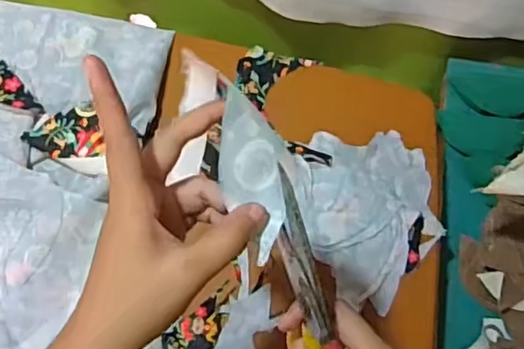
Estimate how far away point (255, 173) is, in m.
0.31
